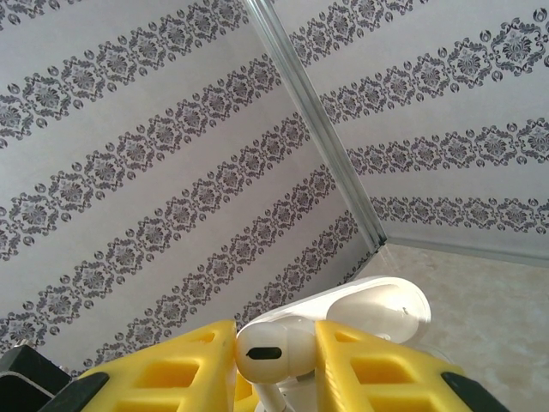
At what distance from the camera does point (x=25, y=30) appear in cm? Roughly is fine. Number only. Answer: 49
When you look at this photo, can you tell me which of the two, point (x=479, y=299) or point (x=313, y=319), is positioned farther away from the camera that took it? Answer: point (x=479, y=299)
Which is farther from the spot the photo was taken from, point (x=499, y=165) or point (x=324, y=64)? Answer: point (x=324, y=64)
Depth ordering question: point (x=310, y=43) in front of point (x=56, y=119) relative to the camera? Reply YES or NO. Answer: NO
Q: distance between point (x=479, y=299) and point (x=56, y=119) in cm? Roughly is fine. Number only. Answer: 73
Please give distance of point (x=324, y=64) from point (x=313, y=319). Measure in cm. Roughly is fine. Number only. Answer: 66
